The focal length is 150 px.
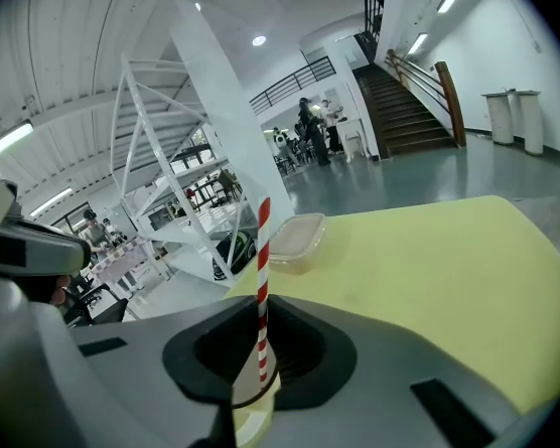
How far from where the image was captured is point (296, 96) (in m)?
4.78

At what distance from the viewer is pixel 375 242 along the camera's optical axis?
28.0 centimetres

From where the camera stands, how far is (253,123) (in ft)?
3.15

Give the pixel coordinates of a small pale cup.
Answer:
(254,410)

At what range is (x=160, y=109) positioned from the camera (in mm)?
1033

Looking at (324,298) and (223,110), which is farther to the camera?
(223,110)

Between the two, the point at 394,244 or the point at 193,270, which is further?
the point at 193,270

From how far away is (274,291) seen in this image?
27.7 centimetres

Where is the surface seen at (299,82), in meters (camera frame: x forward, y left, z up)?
(4.504, -0.905, 5.397)

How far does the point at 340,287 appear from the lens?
0.765ft

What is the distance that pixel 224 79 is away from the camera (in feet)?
2.48

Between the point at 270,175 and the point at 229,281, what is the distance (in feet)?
2.86

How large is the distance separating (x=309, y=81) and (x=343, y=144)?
415.3 cm

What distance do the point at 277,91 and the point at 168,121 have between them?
20.702ft

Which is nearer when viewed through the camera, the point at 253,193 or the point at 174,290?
the point at 253,193

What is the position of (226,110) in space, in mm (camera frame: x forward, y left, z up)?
(832, 347, 770)

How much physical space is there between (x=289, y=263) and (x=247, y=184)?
920 millimetres

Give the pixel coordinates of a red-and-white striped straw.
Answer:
(262, 266)

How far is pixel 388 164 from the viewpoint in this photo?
1.88 metres
